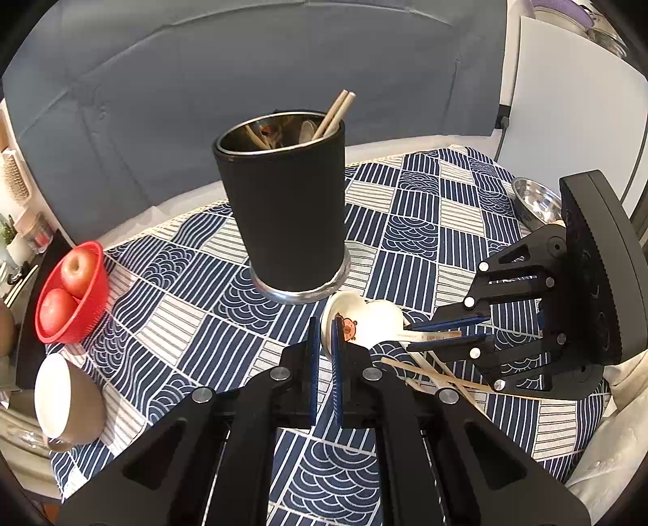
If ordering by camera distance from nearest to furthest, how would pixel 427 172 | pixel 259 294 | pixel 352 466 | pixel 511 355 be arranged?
1. pixel 511 355
2. pixel 352 466
3. pixel 259 294
4. pixel 427 172

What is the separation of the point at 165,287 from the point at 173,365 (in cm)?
11.2

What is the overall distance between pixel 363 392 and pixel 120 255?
1.407 feet

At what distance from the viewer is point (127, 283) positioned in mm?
283

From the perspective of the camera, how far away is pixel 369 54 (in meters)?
0.333

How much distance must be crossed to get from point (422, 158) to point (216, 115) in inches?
15.45

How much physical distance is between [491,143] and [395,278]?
0.692 meters

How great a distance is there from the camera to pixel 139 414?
0.168 meters

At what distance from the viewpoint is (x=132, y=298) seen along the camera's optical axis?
26.4 cm

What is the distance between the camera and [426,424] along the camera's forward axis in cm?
6.3

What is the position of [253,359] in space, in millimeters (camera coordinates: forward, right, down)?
(217, -66, 91)

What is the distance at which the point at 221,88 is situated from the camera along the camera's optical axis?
0.985 feet

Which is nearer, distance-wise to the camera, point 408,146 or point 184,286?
point 184,286

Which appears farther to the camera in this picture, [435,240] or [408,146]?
[408,146]

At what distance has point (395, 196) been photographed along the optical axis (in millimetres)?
375

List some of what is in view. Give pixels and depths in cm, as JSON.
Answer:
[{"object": "loose chopsticks", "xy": [440, 377], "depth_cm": 19.1}]

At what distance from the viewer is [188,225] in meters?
0.349

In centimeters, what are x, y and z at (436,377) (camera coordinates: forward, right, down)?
(19.2, 10.3, 10.4)
